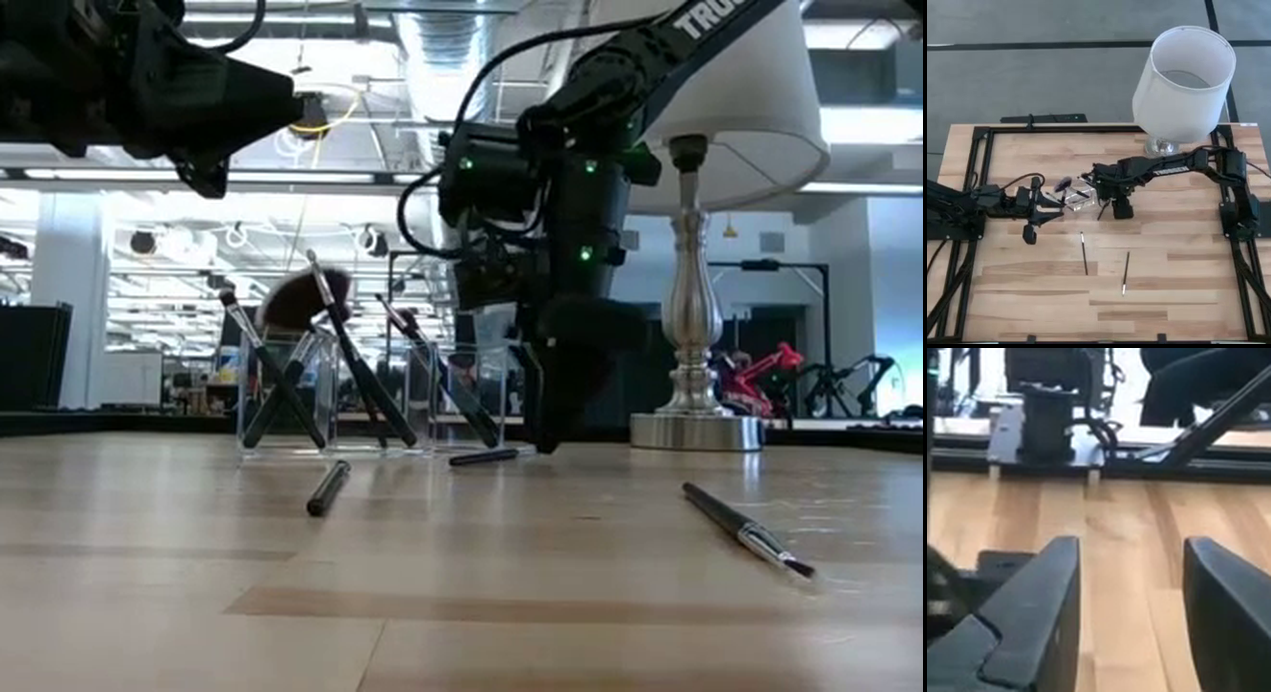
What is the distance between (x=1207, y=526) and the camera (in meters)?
0.58

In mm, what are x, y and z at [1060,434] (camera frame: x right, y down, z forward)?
(-41, -92, 655)

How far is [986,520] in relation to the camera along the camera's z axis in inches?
22.30

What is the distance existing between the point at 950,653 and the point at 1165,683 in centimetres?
34.0

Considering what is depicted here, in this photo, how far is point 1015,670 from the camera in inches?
2.47

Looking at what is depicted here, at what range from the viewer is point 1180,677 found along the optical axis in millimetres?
397

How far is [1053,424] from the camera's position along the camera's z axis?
650 millimetres

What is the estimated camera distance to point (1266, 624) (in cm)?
7.5

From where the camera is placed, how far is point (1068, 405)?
642 millimetres

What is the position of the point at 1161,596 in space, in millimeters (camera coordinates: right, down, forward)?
(47, 56, 475)

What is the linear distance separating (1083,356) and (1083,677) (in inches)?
13.37

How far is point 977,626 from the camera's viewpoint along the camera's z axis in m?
0.07

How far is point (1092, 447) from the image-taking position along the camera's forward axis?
0.68 m

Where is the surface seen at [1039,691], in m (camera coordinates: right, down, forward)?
(-0.006, 0.017, 0.065)

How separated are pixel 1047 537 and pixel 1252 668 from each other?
47.1 centimetres

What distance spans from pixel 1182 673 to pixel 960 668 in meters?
0.35
